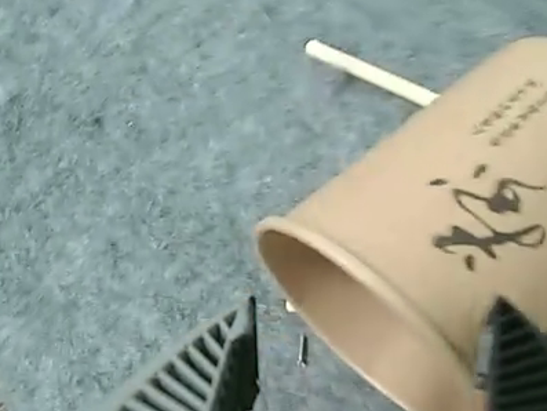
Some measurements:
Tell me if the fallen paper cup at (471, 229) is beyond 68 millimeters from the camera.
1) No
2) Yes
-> 2
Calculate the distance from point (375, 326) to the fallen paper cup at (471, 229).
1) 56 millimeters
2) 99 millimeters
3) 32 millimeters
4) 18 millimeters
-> 1
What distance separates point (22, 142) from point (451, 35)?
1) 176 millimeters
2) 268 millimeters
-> 1
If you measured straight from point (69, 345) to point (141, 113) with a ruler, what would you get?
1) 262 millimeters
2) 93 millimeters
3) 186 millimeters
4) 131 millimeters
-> 2
